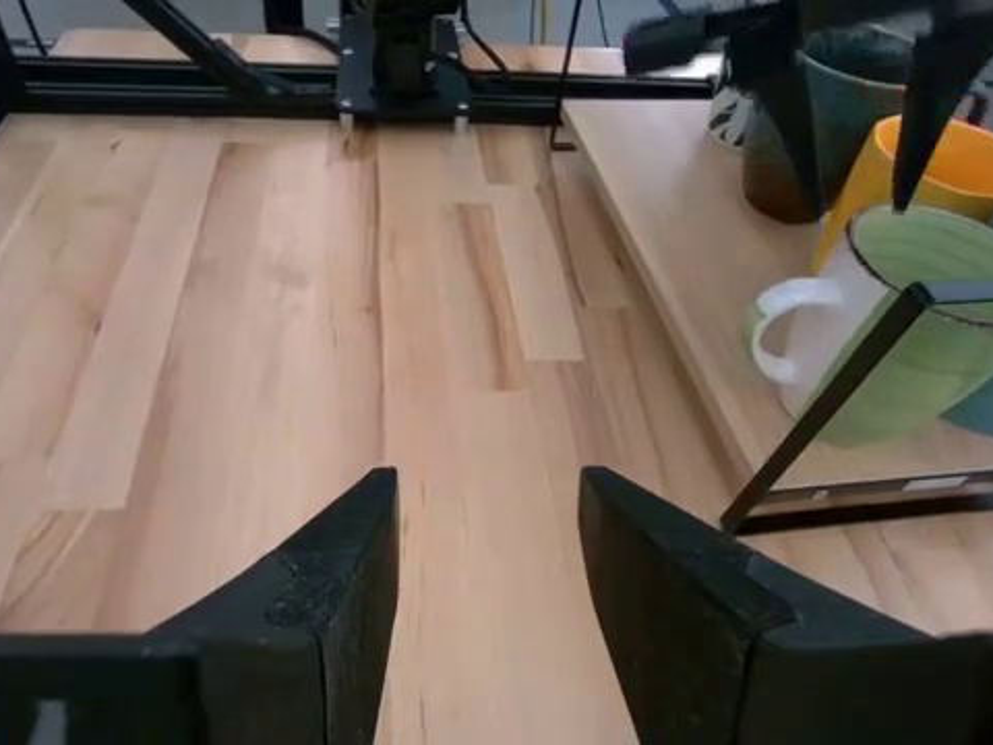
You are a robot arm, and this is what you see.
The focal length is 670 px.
Is the green mug at <915, 247> closer to the image's left edge than to its right edge?
No.
If the gripper visits the white handle at <807, 290> and then comes home, is the outward part of the trip rightward as seen from the wrist camera?
Yes.
